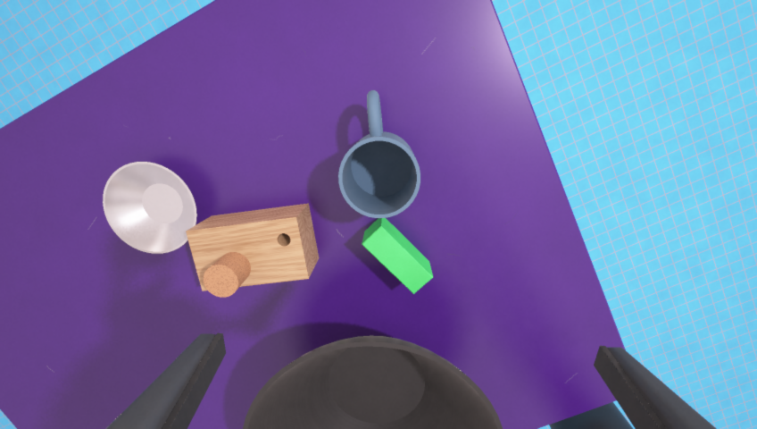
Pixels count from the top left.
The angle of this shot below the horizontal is 75°.
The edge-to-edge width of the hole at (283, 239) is 0.012 metres.
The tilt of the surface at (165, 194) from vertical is 90°.
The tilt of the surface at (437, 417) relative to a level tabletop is 56°.
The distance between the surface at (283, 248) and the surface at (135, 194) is 0.173 metres.
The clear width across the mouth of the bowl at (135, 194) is 0.088 metres.
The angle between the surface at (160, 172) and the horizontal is 44°.
